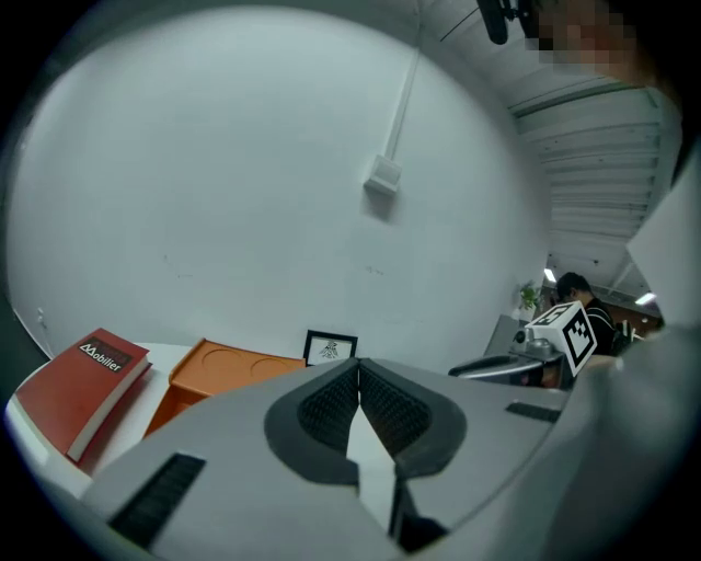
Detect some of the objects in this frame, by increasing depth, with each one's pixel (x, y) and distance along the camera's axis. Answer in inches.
white electrical box: [385, 176], 15.5 in
black picture frame: [311, 334], 17.7 in

